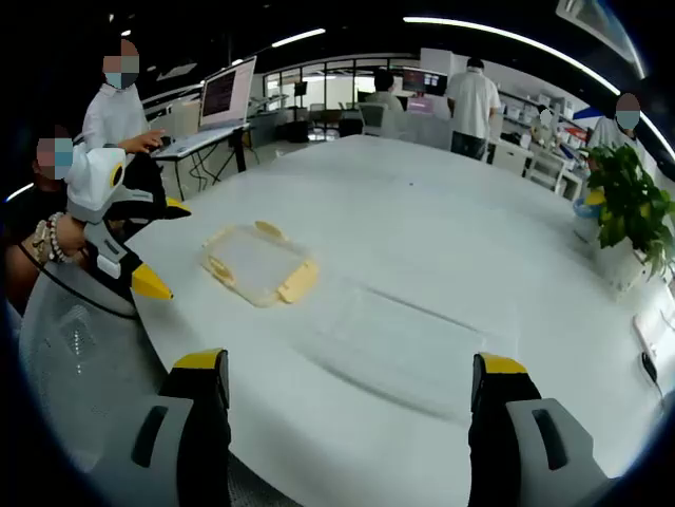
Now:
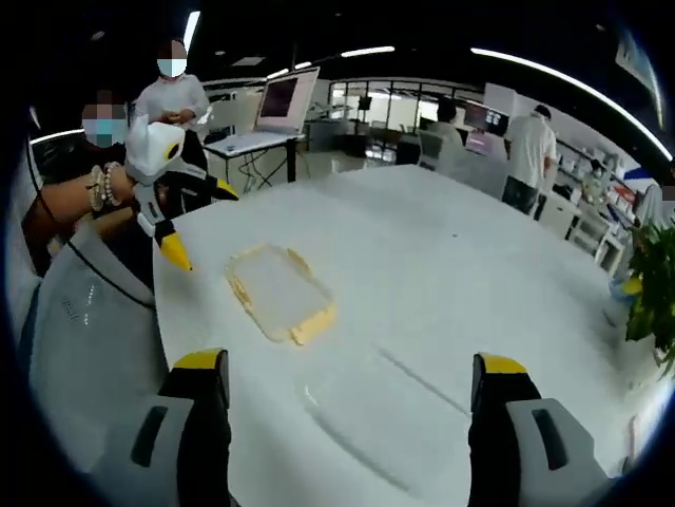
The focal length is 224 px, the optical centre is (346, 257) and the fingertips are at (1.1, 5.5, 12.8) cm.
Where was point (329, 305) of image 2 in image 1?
[308, 260]
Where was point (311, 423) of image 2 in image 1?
[319, 373]
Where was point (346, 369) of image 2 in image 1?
[340, 312]
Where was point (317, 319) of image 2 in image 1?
[301, 273]
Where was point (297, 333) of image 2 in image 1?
[284, 291]
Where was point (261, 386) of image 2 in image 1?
[256, 353]
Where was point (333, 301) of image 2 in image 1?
[310, 256]
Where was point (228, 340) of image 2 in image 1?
[216, 320]
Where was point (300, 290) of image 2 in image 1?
[276, 255]
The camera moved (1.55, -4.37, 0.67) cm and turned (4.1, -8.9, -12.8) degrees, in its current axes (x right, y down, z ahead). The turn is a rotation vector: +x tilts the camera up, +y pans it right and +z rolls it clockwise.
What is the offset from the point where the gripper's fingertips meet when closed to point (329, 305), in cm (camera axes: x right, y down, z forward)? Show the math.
Same point in image 1: (308, 260)
Lens distortion: small
With the camera's turn undone = (308, 260) rotated by (-4.1, 8.9, 12.8) degrees = (341, 271)
Shift in y = 271 - 305 = -34 px
Pixels from centre = 271 - 257 = 14 px
Depth = (focal length * move down - pixels from centre * move ahead) / shift = (224 * (-4.37) - 14 * 0.67) / (-34) = (-978.88 - 9.38) / (-34) = -988.26 / (-34) = 29.1 cm
Right of the camera ~ -2.2 cm
Down from the camera ~ 6.4 cm
Offset = (right, down, depth) - fingertips = (-2.2, 6.4, 29.1) - (1.1, 5.5, 12.8) = (-3.3, 0.9, 16.3) cm
Is that point where the fingertips would close? no
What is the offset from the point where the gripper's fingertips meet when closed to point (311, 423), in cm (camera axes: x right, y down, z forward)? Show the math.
Same point in image 1: (319, 373)
Lens distortion: too large to triangulate
Depth ~ 16.9 cm
Right of the camera ~ -3.3 cm
Down from the camera ~ 15.8 cm
Offset = (right, down, depth) - fingertips = (-3.3, 15.8, 16.9) - (1.1, 5.5, 12.8) = (-4.4, 10.3, 4.1) cm
Is that point where the fingertips would close? no
